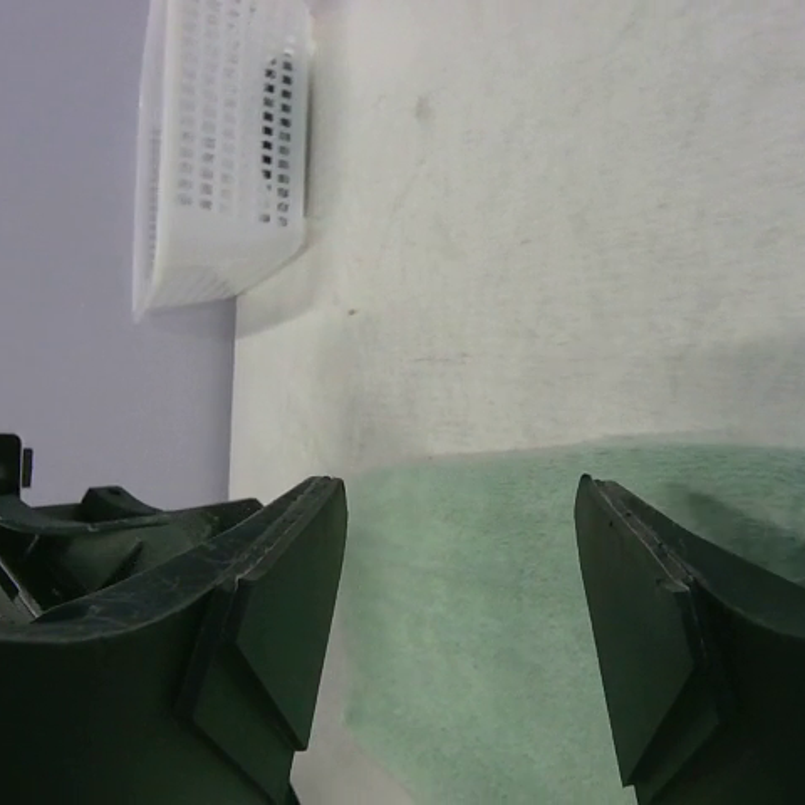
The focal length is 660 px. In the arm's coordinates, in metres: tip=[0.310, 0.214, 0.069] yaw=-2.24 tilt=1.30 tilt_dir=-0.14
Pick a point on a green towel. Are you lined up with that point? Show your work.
Green towel: at (477, 703)
Where the gripper would land if lowered vertically: (647, 482)
Offset right in the image ≈ -0.098 m
Offset up in the image ≈ -0.087 m
Image right, in the arm's axes = (cos(yaw), sin(yaw)) = (cos(-2.24), sin(-2.24)) = (-0.620, -0.784)
Image up, in the arm's axes = (-sin(yaw), cos(yaw)) = (0.784, -0.620)
Move = offset right * image right + offset up * image up = -0.098 * (-0.620, -0.784) + (-0.087) * (0.784, -0.620) = (-0.007, 0.131) m
Target = tip + move = (0.310, 0.214) + (-0.007, 0.131) = (0.303, 0.345) m
Length of the move = sqrt((-0.007)^2 + 0.131^2) = 0.131 m
Lined up (within 0.02 m)? 0.131 >= 0.02, so no
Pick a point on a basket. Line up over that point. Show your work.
Basket: at (223, 83)
Where the gripper would land if lowered vertically: (647, 482)
Offset right in the image ≈ -0.307 m
Offset up in the image ≈ 0.264 m
Image right, in the arm's axes = (cos(yaw), sin(yaw)) = (cos(-2.24), sin(-2.24)) = (-0.620, -0.784)
Image up, in the arm's axes = (-sin(yaw), cos(yaw)) = (0.784, -0.620)
Move = offset right * image right + offset up * image up = -0.307 * (-0.620, -0.784) + 0.264 * (0.784, -0.620) = (0.397, 0.077) m
Target = tip + move = (0.310, 0.214) + (0.397, 0.077) = (0.707, 0.291) m
Length of the move = sqrt(0.397^2 + 0.077^2) = 0.404 m
Already lined up (within 0.02 m)? 0.404 >= 0.02, so no
